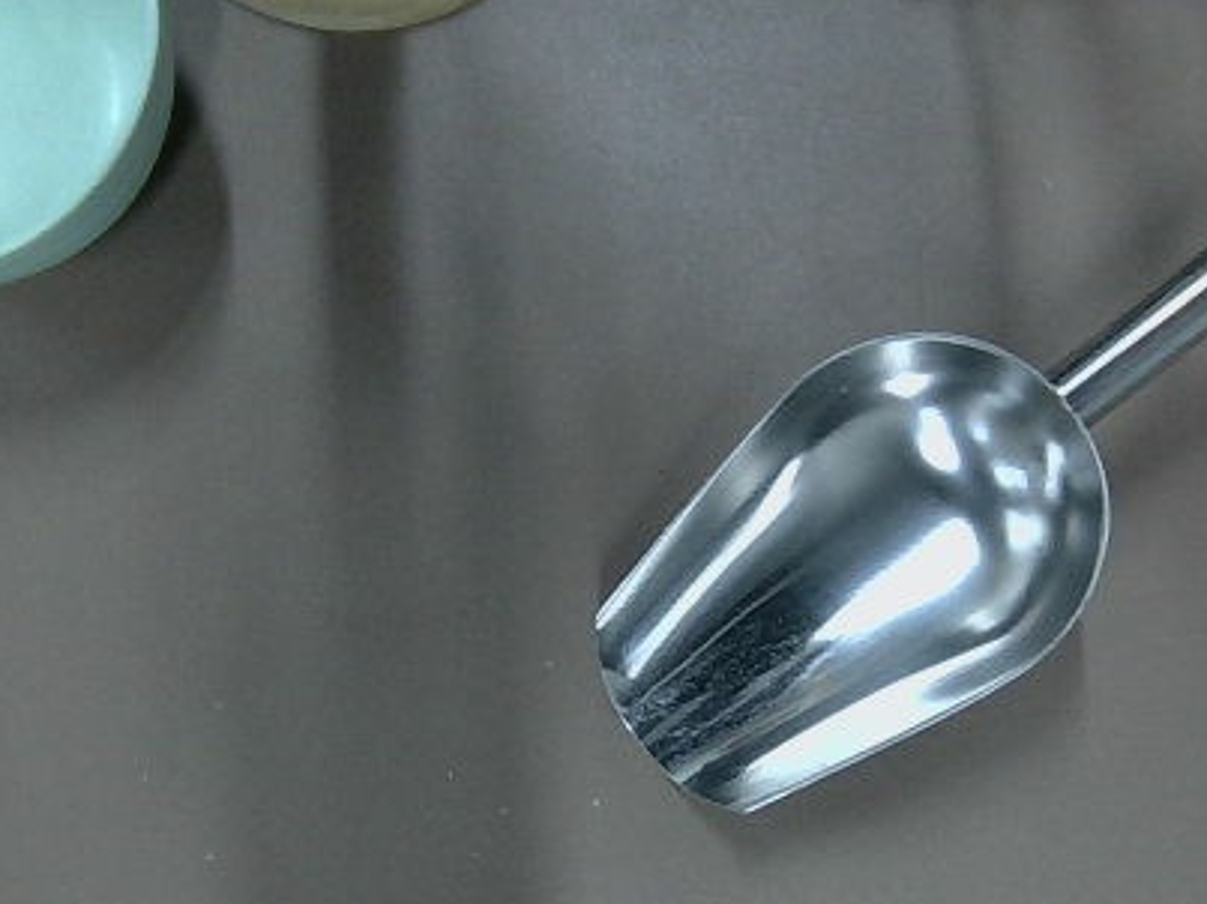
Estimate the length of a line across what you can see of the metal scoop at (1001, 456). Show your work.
Real size ~ 8.0 cm
Edge pixels: (938, 336), (1081, 606)
Apparent size = sqrt((1081 - 938)**2 + (606 - 336)**2) = 306 px
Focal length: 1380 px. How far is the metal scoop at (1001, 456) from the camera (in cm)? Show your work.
Depth = focal length * real size / apparent size = 1380 * 8.0 / 306 = 36.1 cm
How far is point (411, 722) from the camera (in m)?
0.407
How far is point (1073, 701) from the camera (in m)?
0.399
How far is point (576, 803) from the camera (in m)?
0.403
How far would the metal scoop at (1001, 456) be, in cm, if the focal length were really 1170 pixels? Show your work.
Depth = focal length * real size / apparent size = 1170 * 8.0 / 306 = 30.6 cm
